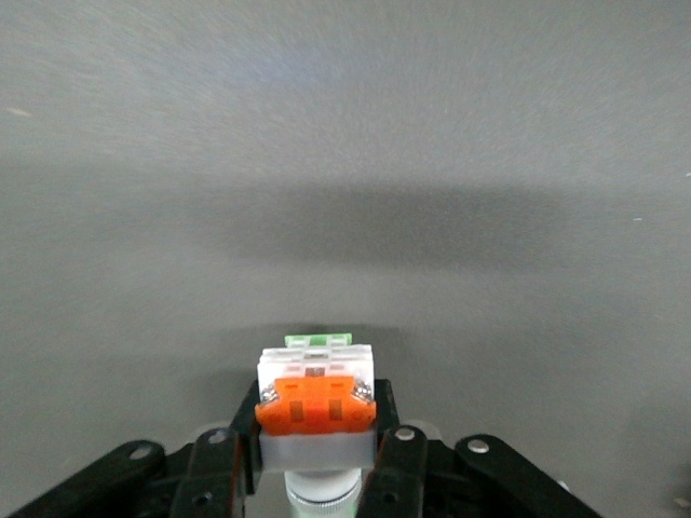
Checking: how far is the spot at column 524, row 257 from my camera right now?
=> 6.5 in
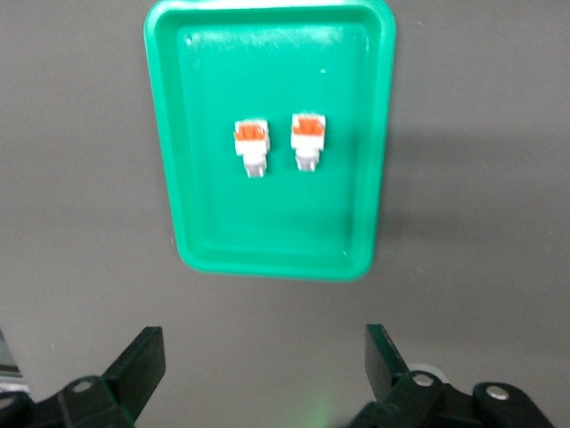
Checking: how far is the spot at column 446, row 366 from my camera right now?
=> 21.4 in
